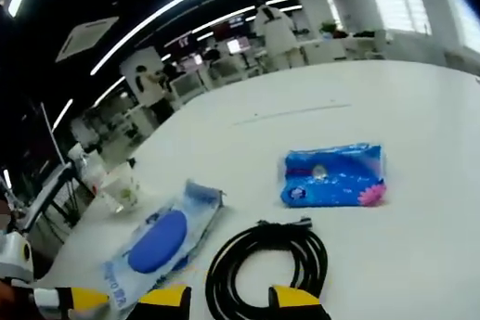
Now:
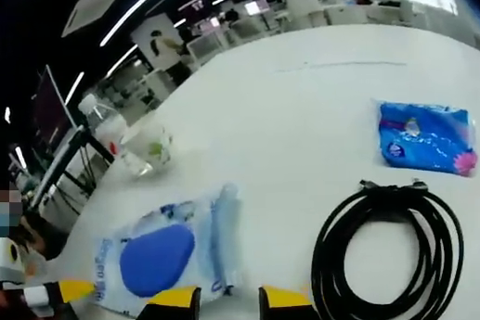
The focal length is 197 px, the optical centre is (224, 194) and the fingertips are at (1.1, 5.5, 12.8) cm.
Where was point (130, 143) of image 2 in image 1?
[107, 188]
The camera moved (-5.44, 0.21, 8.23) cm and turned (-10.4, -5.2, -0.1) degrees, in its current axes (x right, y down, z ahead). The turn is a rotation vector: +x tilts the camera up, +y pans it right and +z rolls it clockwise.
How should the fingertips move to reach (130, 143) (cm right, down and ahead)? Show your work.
Same point in image 1: (107, 188)
Lens distortion: too large to triangulate
Estimated depth ≈ 24.9 cm
Right of the camera ≈ -13.3 cm
Down from the camera ≈ -7.2 cm
From the fingertips = (right, down, depth) - fingertips = (-13.3, -7.2, 24.9) - (1.1, 5.5, 12.8) = (-14.4, -12.7, 12.1) cm
Would the fingertips close on that exact spot? no
